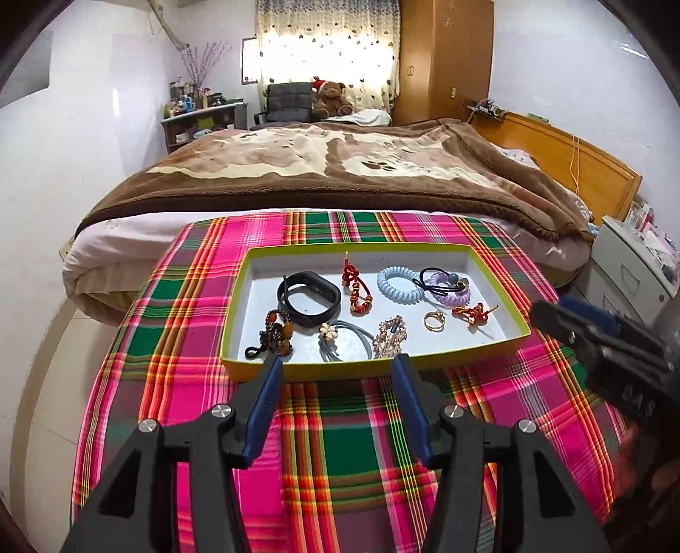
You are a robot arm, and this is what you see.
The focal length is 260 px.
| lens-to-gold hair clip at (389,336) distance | 23 cm |
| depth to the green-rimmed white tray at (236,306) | 23 cm |
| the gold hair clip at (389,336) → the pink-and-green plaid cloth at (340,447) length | 11 cm |
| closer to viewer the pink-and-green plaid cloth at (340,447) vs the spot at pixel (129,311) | The pink-and-green plaid cloth at (340,447) |
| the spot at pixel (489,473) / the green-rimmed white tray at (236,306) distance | 26 cm |
